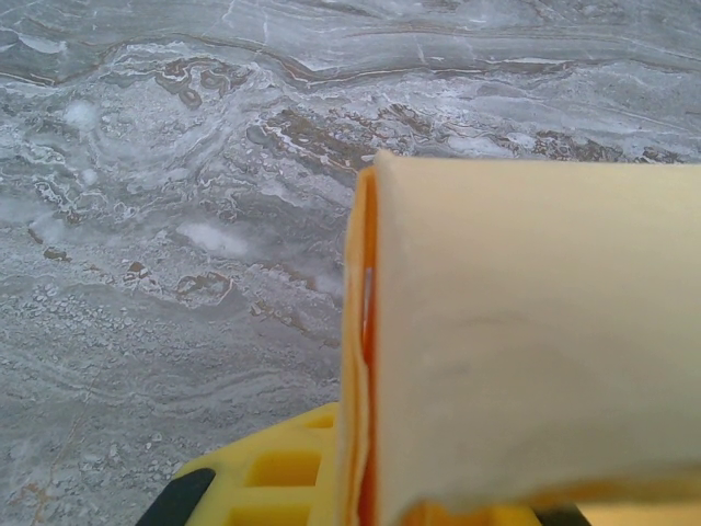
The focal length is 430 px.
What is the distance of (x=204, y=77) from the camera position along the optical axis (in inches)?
10.04

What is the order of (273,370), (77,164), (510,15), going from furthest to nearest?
(510,15), (77,164), (273,370)

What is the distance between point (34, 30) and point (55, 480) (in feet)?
0.87

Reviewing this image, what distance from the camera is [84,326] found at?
16.4 centimetres

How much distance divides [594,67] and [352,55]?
0.18 metres

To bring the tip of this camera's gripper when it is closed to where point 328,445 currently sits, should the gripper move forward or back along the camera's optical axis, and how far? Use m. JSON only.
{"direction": "back", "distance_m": 0.022}

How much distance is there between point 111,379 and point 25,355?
3.3 centimetres

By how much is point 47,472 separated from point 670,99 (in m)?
0.41

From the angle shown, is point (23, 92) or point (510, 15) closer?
point (23, 92)

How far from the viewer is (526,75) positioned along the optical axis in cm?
29.9

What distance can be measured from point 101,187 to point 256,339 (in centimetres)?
10.9

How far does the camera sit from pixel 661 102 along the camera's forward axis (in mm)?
301

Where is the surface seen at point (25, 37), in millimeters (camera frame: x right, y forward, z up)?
(-197, 254, 135)

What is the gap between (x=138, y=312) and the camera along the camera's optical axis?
17.0cm

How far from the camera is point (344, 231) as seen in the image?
204 millimetres

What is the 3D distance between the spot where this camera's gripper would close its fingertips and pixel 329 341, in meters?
0.08

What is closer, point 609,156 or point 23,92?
point 23,92

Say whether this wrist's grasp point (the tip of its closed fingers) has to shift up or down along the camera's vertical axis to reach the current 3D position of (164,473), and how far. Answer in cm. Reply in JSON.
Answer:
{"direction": "down", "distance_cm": 3.4}

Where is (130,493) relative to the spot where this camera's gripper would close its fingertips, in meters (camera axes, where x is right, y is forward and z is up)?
(-0.073, 0.043, -0.039)

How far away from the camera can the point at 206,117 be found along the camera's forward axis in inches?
9.29

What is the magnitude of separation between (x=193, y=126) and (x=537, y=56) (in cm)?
25.0

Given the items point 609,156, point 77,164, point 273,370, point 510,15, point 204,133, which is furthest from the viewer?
point 510,15

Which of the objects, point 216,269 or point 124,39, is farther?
point 124,39

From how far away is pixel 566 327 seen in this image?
0.06 meters

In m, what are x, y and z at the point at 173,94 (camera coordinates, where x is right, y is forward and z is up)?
(-0.104, 0.243, 0.096)

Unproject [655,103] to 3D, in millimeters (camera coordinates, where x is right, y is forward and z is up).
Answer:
(212, 300, 113)

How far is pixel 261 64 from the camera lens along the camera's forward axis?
26.9 cm
